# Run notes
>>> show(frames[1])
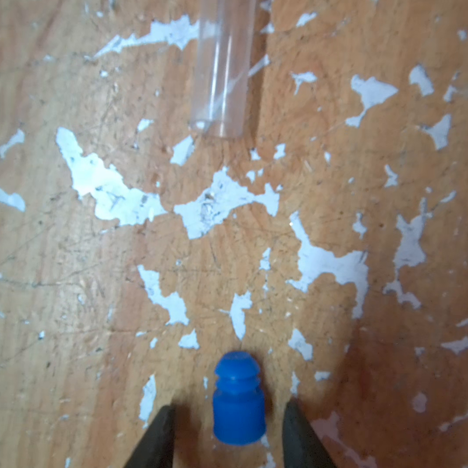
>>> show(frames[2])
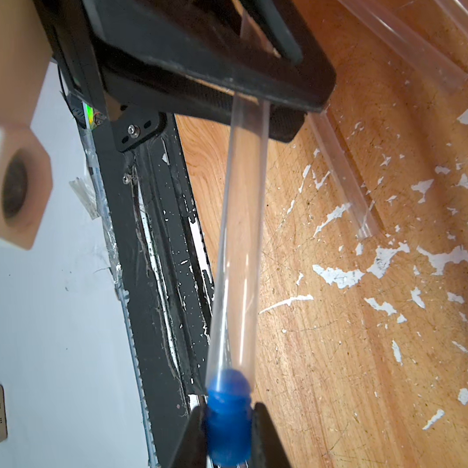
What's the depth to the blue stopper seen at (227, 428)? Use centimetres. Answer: 8.4 centimetres
